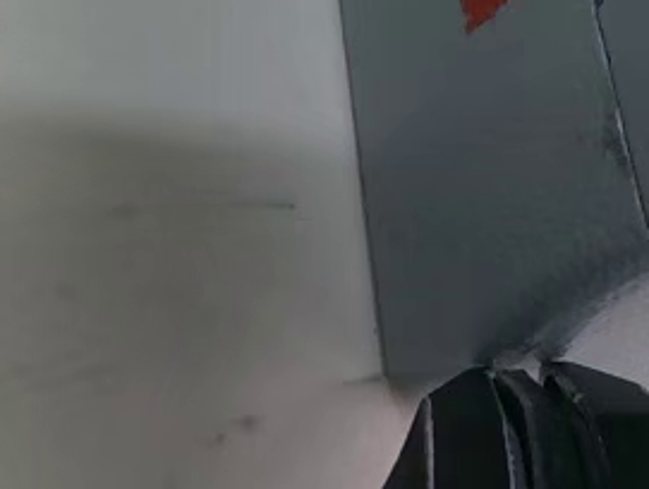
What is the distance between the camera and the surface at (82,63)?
4in.
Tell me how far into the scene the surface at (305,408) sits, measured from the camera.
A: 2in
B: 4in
B
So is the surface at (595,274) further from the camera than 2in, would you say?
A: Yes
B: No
A
